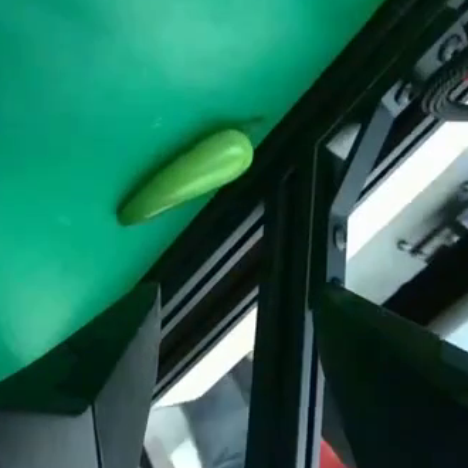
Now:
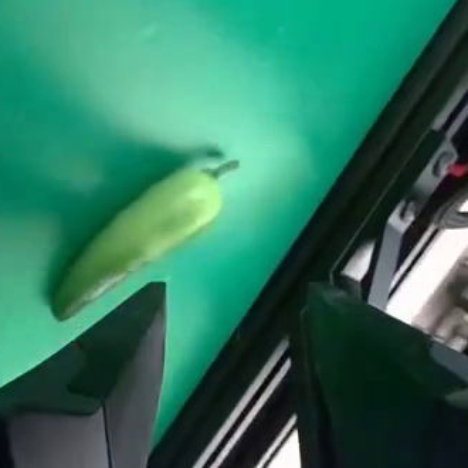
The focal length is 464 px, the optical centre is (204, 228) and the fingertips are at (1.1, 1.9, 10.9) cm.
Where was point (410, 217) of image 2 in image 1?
[405, 100]
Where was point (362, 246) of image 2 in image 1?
[346, 127]
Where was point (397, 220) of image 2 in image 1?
[391, 101]
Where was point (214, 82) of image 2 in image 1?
out of view
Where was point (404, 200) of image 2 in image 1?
[402, 81]
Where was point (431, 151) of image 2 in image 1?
[441, 30]
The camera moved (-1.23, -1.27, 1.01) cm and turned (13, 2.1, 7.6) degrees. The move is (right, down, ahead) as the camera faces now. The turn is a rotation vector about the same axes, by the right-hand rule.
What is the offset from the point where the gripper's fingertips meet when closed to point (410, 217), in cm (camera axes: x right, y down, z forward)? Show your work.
Match in image 1: (405, 100)
Lens distortion: small
Corrected for the turn = (405, 100) rotated by (-13, -2.1, -7.6) degrees = (367, 186)
Parallax in x = 367 - 410 = -43 px
Pixels from centre = 367 - 204 = 163 px
Depth = (focal length * move right - pixels from centre * move ahead) / parallax = (464 * (-1.23) - 163 * 1.01) / (-43) = (-570.72 - 164.63) / (-43) = -735.35 / (-43) = 17.1 cm
Right of the camera = (x - centre x) * depth / focal length = (410 - 204) * 17.1 / 464 = 7.6 cm
Down from the camera = (y - centre y) * depth / focal length = (217 - 228) * 17.1 / 464 = -0.4 cm
From the fingertips = (right, down, depth) - fingertips = (7.6, -0.4, 17.1) - (1.1, 1.9, 10.9) = (6.5, -2.3, 6.2) cm
Between the fingers? no
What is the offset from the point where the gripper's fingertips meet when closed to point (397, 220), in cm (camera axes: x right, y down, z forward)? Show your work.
Match in image 1: (391, 101)
Lens distortion: small
Corrected for the turn = (391, 101) rotated by (-13, -2.1, -7.6) degrees = (354, 189)
Parallax in x = 354 - 397 = -43 px
Pixels from centre = 354 - 204 = 150 px
Depth = (focal length * move right - pixels from centre * move ahead) / parallax = (464 * (-1.23) - 150 * 1.01) / (-43) = (-570.72 - 151.5) / (-43) = -722.22 / (-43) = 16.8 cm
Right of the camera = (x - centre x) * depth / focal length = (397 - 204) * 16.8 / 464 = 7.0 cm
Down from the camera = (y - centre y) * depth / focal length = (220 - 228) * 16.8 / 464 = -0.3 cm
From the fingertips = (right, down, depth) - fingertips = (7.0, -0.3, 16.8) - (1.1, 1.9, 10.9) = (5.9, -2.2, 5.9) cm
Between the fingers? no
